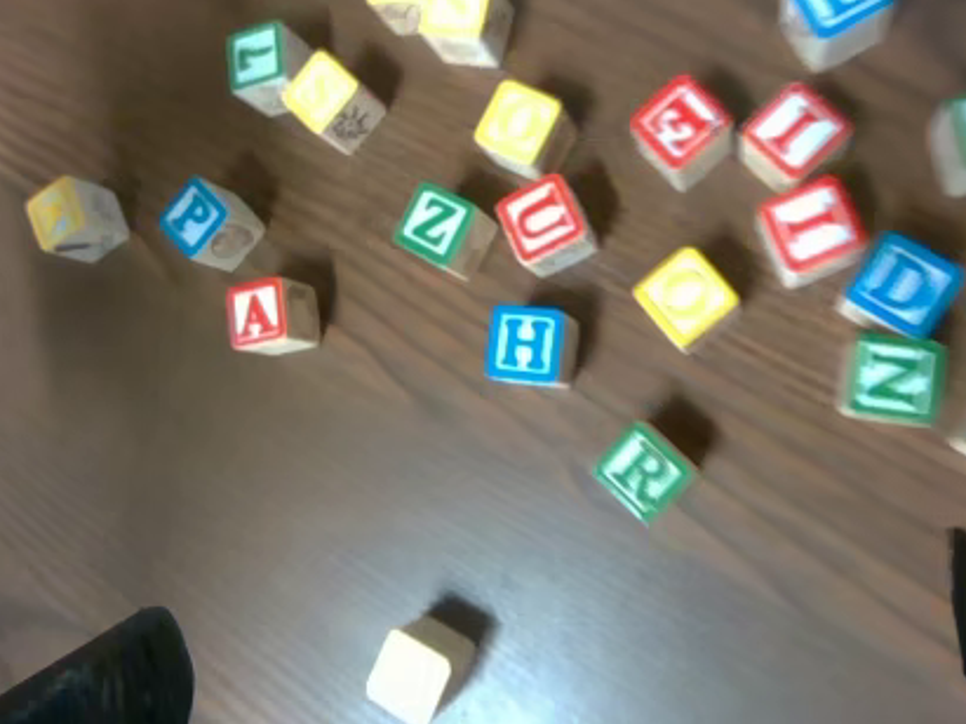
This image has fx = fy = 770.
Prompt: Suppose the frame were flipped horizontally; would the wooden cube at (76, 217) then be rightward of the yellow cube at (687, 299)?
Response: yes

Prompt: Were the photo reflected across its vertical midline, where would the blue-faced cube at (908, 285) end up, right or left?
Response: left

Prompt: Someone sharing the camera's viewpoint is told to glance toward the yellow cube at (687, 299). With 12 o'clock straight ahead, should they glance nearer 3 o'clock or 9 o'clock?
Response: 3 o'clock

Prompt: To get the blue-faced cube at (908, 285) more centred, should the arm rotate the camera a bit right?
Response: yes

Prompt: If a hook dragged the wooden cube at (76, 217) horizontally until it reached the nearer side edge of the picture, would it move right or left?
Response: left

